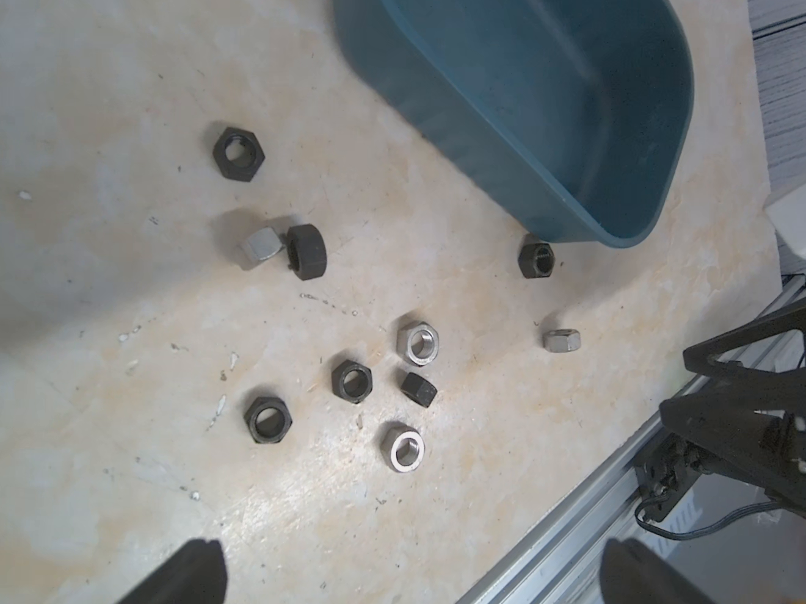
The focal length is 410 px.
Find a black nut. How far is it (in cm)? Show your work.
Position in the image: (237, 168)
Edges: (224, 176), (252, 132)
Span in the image = sqrt((252 - 224)**2 + (176 - 132)**2) = 52 px
Actual span ~ 2.4 cm
Depth = focal length * actual span / span in the image = 410 * 2.4 / 52 = 18.9 cm
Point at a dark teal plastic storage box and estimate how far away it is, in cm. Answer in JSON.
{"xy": [515, 35], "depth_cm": 28.6}
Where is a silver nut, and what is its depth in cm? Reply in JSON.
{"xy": [416, 335], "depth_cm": 25.6}
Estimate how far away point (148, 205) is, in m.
0.19
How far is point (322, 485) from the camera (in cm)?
23.2
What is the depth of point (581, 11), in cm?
28.5
